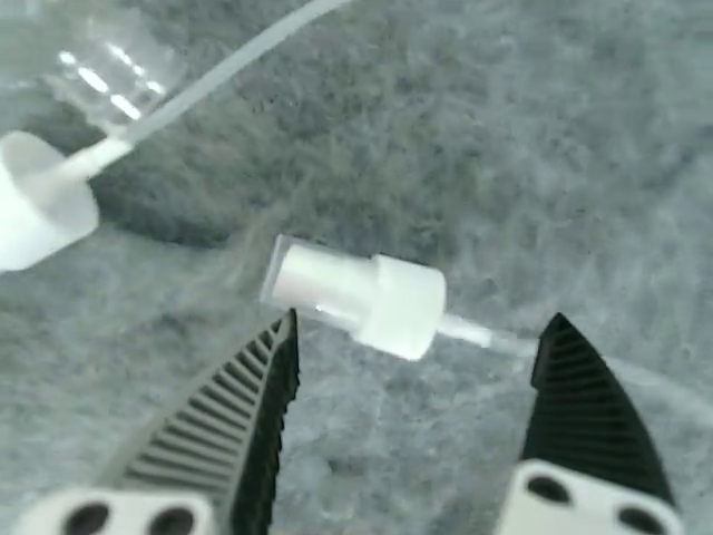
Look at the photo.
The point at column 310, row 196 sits 12.5 cm from the camera.
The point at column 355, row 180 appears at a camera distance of 12.3 cm.
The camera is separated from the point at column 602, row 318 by 13.8 cm.
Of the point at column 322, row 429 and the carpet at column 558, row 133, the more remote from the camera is the point at column 322, row 429.
